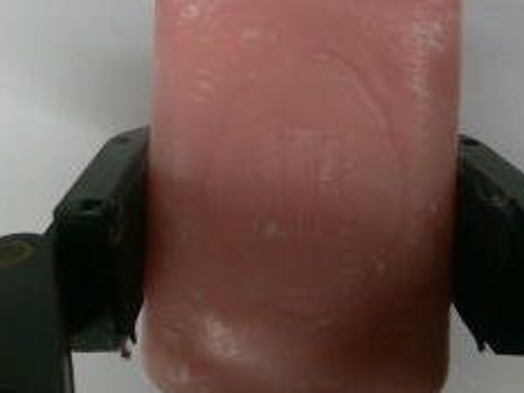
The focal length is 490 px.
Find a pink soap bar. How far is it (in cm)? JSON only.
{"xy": [302, 156], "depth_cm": 8.0}
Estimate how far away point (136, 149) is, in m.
0.090
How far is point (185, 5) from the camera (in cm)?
8.3
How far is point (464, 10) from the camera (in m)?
0.137
